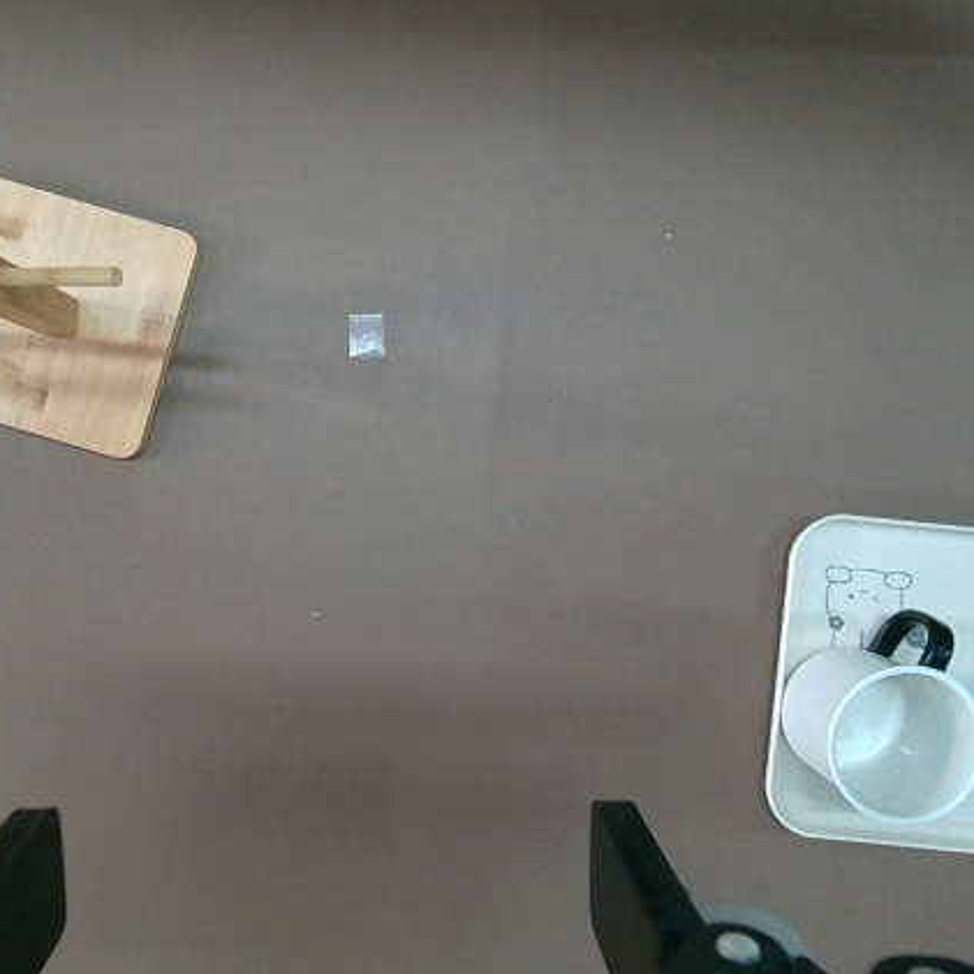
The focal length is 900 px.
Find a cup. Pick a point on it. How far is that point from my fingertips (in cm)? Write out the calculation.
Where the fingertips would meet: pixel (332, 825), depth ≈ 16.4 cm
Cup: pixel (882, 725), depth ≈ 59.5 cm
Ahead = object depth - fingertip depth = 59.5 - 16.4 = 43.1 cm
Right of the fingertips ≈ 34.0 cm
Down from the fingertips ≈ 9.7 cm
Distance = √(ahead² + right² + down²) = √(43.1² + 34.0² + 9.7²) = 55.7 cm
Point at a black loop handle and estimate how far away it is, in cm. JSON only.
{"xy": [908, 621], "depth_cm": 57.4}
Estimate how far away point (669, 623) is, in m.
0.615
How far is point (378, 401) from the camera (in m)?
0.617
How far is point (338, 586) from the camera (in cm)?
61.7
